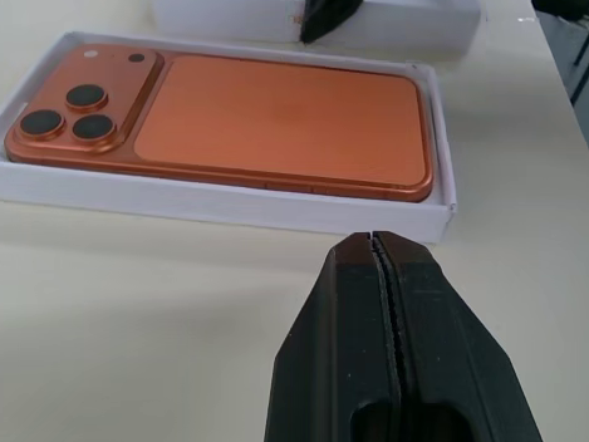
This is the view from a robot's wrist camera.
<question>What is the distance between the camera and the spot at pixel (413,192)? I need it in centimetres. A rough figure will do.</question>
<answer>Approximately 18 centimetres.</answer>
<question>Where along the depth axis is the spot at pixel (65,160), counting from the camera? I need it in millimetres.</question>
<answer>Approximately 183 millimetres.</answer>
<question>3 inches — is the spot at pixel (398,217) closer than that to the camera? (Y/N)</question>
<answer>N.</answer>
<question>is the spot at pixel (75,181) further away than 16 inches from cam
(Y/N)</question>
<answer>N.</answer>
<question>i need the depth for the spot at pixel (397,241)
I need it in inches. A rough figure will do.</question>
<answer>Approximately 3 inches.</answer>
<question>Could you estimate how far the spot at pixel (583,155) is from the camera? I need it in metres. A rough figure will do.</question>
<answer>Approximately 0.23 metres.</answer>
